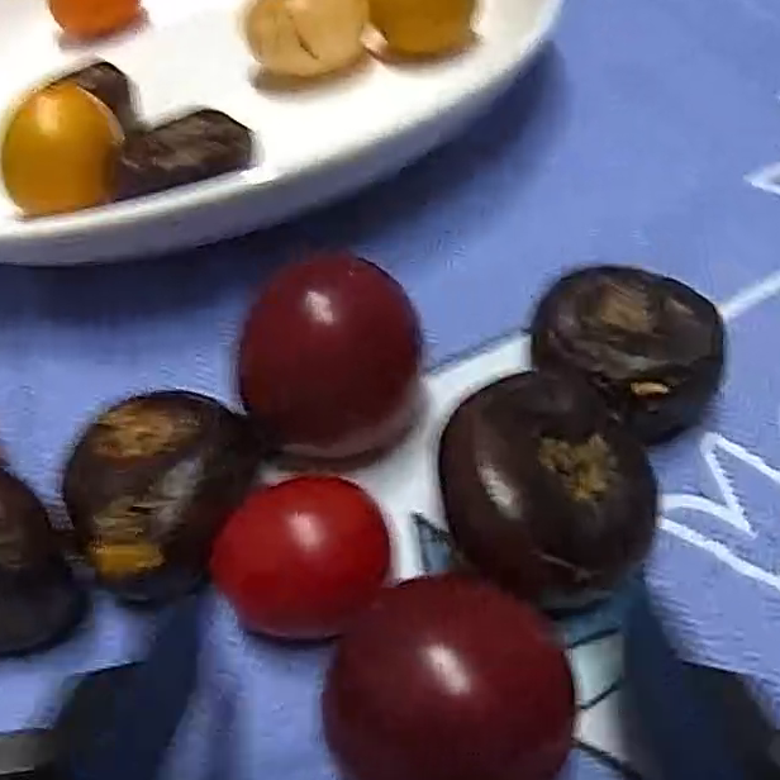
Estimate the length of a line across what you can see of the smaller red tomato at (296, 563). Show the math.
Real size ≈ 3.1 cm
Edges: (240, 620), (367, 493)
Size in the image = √((367 - 240)² + (620 - 493)²) = 180 px
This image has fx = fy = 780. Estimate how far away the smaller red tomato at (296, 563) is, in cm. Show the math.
Depth = focal length · real size / size in the image = 780 · 3.1 / 180 = 13.4 cm
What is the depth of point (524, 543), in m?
0.12
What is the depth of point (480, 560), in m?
0.12
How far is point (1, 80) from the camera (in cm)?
27.1
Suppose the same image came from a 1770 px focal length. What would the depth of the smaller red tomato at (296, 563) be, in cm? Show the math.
Depth = focal length · real size / size in the image = 1770 · 3.1 / 180 = 30.5 cm
